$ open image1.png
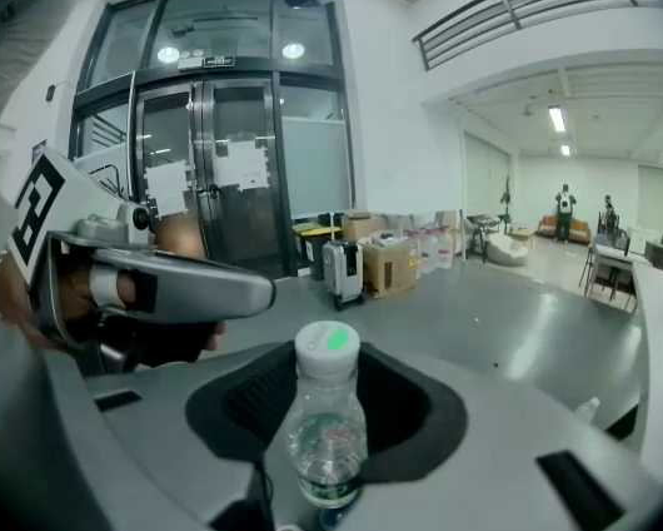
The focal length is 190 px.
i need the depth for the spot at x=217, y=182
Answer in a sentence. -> The camera is 1.75 m from the spot at x=217, y=182.
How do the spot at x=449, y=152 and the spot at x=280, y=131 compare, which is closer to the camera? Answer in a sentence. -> The spot at x=280, y=131 is the nearer one.
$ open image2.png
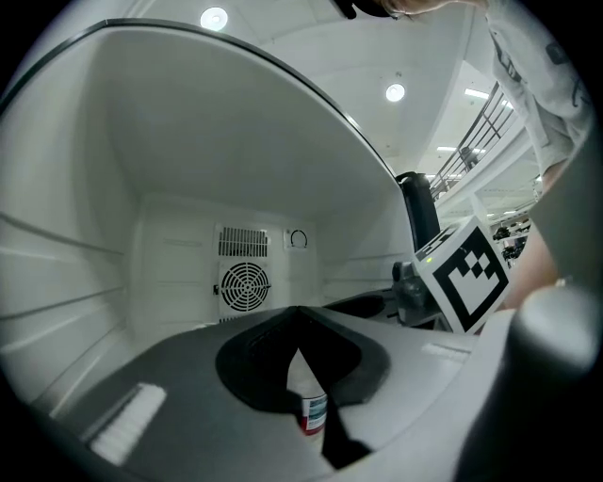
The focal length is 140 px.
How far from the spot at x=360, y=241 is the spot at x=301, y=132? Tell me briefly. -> Roughly 0.22 m in a straight line.
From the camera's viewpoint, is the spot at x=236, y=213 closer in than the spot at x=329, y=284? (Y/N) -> Y
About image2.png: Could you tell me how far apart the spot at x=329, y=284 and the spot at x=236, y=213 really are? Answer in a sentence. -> I get 0.24 m.
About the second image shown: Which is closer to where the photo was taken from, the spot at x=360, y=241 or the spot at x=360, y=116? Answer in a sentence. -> The spot at x=360, y=241 is nearer.
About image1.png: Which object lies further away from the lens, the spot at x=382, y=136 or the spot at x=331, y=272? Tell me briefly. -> Probably the spot at x=382, y=136.
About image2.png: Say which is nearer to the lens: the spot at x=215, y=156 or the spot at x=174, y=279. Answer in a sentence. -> The closer one is the spot at x=215, y=156.
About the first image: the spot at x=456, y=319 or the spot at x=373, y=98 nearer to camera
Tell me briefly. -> The spot at x=456, y=319, by the look of it.
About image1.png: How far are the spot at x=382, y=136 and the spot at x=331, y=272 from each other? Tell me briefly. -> Around 1.88 m.
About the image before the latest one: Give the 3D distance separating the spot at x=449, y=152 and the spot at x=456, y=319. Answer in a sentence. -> I get 2.96 m.
